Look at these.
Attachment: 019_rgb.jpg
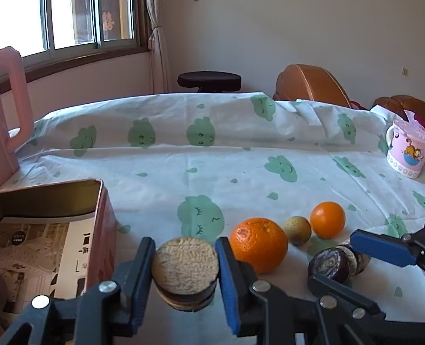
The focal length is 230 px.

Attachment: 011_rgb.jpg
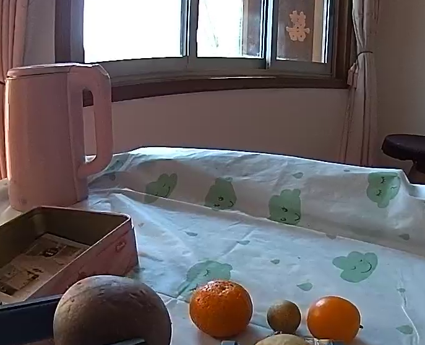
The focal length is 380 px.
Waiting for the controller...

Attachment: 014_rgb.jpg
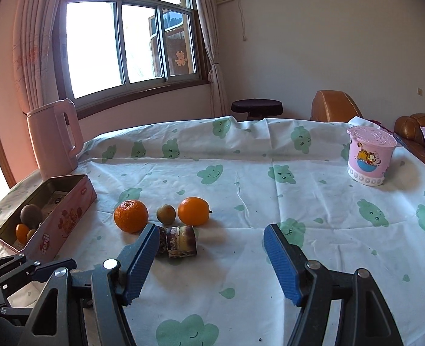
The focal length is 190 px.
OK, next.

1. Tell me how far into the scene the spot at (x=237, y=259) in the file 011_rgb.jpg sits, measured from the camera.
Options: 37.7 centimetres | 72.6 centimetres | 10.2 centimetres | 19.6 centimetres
37.7 centimetres
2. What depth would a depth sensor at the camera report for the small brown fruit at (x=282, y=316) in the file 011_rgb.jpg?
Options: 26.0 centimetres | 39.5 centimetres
26.0 centimetres
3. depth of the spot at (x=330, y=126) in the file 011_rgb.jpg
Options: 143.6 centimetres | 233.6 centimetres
233.6 centimetres
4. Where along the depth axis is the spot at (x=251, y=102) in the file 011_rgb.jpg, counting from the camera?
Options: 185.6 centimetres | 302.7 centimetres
185.6 centimetres
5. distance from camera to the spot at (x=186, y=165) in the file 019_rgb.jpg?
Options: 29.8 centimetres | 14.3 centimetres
29.8 centimetres
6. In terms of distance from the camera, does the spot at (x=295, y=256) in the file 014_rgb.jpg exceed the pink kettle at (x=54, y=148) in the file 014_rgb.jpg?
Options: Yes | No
No
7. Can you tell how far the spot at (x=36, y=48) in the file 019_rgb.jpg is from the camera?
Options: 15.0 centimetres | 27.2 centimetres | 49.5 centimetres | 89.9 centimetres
89.9 centimetres
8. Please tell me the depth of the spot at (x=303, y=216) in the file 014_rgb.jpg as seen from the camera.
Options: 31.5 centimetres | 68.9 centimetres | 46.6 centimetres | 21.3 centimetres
21.3 centimetres
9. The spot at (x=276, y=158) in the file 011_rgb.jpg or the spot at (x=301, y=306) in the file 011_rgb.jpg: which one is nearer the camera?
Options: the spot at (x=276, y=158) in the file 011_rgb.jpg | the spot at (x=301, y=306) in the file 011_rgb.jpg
the spot at (x=301, y=306) in the file 011_rgb.jpg
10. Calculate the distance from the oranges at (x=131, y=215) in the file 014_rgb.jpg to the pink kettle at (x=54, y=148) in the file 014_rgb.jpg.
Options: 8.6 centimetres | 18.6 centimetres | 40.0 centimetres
40.0 centimetres
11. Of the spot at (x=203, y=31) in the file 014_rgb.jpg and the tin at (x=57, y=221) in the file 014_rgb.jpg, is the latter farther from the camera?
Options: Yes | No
No
